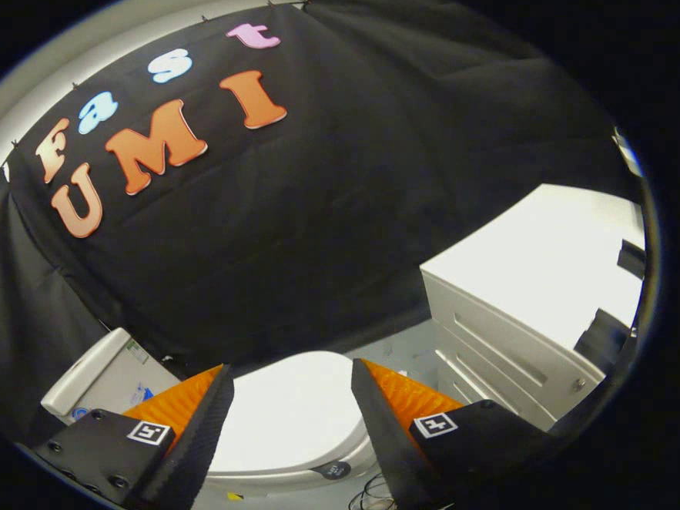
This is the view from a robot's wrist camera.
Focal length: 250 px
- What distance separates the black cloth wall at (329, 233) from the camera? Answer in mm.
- 998 mm.
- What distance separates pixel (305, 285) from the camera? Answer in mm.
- 1066 mm.
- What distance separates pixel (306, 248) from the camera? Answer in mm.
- 998 mm.
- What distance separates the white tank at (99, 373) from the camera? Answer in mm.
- 298 mm.
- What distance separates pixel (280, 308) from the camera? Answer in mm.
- 1088 mm.
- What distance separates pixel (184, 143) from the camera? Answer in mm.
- 730 mm.
